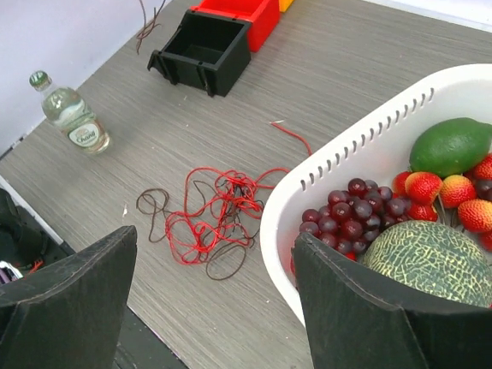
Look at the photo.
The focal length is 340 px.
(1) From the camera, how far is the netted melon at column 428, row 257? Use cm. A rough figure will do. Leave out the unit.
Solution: 30
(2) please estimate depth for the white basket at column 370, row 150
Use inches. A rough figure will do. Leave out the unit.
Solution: 15
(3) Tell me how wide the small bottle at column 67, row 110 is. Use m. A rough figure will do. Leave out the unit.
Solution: 0.06
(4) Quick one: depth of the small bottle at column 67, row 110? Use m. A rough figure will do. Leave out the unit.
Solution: 0.53
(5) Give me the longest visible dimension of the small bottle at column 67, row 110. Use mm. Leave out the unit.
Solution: 165
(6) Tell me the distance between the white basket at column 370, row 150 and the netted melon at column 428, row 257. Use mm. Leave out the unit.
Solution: 130
